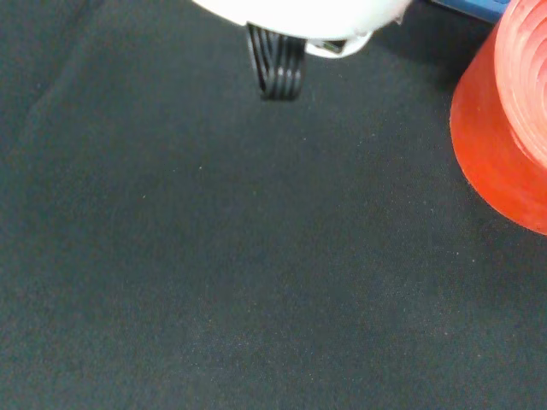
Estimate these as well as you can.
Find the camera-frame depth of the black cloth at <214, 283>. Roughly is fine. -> 0.21 metres
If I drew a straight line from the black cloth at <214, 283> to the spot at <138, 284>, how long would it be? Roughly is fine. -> 0.03 metres
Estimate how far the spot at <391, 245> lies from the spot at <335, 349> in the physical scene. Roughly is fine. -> 0.05 metres
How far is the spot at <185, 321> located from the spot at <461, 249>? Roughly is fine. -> 0.11 metres
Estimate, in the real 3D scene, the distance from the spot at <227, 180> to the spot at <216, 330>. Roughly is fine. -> 0.06 metres
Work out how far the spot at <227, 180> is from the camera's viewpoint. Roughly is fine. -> 0.22 metres
